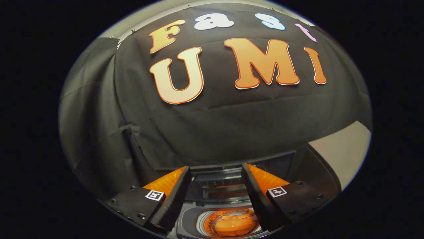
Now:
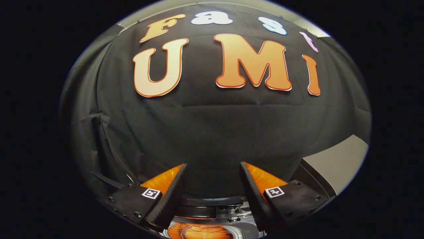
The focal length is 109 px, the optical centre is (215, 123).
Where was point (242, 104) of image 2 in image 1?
[260, 101]
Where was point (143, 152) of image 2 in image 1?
[176, 152]
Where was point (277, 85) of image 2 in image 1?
[286, 80]
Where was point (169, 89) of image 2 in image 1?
[195, 95]
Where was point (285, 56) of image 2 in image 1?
[289, 52]
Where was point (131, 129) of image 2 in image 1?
[162, 133]
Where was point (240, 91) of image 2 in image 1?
[256, 90]
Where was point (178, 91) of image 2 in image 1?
[203, 95]
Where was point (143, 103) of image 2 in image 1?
[171, 109]
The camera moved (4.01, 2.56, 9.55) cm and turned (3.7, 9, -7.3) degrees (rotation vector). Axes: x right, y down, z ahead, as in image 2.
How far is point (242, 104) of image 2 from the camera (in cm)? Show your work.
Match in image 1: (260, 101)
Lens distortion: too large to triangulate
Depth by eye ≈ 48.2 cm
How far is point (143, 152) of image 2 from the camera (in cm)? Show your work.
Match in image 1: (176, 152)
Lens distortion: too large to triangulate
Depth by eye ≈ 58.4 cm
